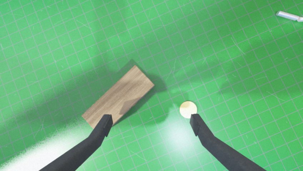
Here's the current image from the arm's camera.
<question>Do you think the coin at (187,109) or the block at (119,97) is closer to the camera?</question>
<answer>The block</answer>
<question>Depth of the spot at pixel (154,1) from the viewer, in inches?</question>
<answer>Approx. 6.7 inches</answer>
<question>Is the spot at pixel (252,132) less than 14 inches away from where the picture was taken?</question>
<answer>Yep</answer>
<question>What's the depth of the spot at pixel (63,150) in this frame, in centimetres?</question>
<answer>Approx. 16.3 centimetres</answer>
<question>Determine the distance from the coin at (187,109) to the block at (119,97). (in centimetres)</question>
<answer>Approx. 9.8 centimetres</answer>
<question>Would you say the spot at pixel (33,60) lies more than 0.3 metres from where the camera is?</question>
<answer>Nope</answer>
